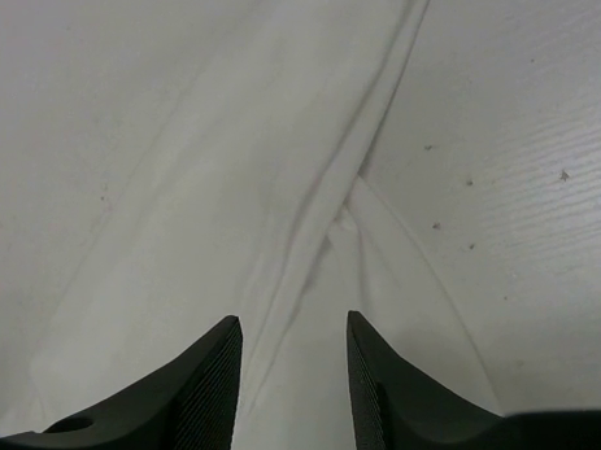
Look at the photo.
From the viewpoint of this photo, the spot at pixel [221, 240] is 9.5 inches away.
From the viewpoint of this photo, the spot at pixel [344, 103] is 8.4 inches away.
From the viewpoint of this photo, the spot at pixel [229, 75] is 9.7 inches away.
From the viewpoint of this photo, the spot at pixel [505, 103] is 7.1 inches away.
From the viewpoint of this photo, the spot at pixel [593, 169] is 6.4 inches away.
From the viewpoint of this photo, the spot at pixel [405, 265] is 7.6 inches away.
The distance from the spot at pixel [344, 103] to the spot at pixel [221, 240] is 3.3 inches.
From the lens, the spot at pixel [510, 396] is about 6.7 inches away.
